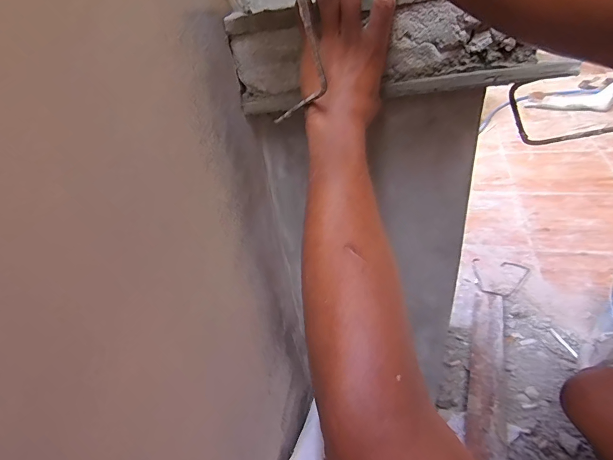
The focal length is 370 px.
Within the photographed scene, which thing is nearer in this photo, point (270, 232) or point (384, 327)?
point (384, 327)

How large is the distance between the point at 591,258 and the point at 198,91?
1.287 m

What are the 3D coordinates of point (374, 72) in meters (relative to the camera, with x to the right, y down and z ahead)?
(0.063, -0.146, 0.345)

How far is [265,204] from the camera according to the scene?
0.524 m

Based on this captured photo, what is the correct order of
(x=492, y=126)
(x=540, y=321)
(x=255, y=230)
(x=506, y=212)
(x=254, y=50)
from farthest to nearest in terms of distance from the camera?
(x=492, y=126) > (x=506, y=212) > (x=540, y=321) > (x=255, y=230) > (x=254, y=50)

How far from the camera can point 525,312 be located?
1009 mm

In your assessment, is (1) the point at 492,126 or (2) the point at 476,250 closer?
(2) the point at 476,250

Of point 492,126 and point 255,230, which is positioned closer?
point 255,230

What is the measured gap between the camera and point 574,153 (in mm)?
1736

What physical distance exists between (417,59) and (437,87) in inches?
1.36

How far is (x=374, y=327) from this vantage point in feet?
0.722

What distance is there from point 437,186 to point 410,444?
1.173 feet

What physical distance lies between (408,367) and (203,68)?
1.030 ft

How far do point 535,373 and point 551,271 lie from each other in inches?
16.89

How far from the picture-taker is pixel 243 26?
1.262 feet

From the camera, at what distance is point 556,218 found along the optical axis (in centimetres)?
136.5

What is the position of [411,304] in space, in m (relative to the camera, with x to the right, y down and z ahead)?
(0.166, 0.117, 0.589)

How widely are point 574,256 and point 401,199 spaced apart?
0.962 metres

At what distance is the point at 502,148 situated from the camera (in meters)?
1.849

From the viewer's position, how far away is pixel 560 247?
1195 millimetres

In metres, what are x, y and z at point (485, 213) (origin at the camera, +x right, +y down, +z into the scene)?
(0.665, -0.063, 1.386)

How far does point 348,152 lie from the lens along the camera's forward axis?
0.300 m

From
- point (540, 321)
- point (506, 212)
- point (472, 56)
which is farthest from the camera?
point (506, 212)
